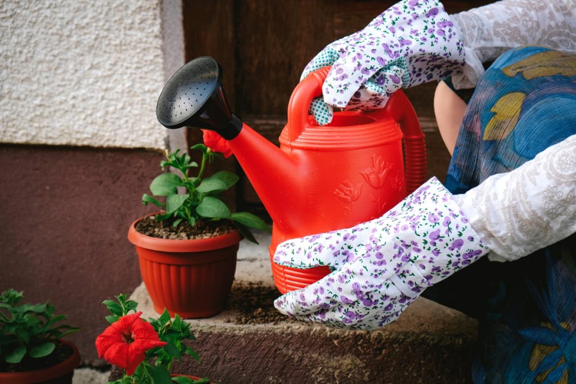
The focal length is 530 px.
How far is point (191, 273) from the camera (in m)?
1.123
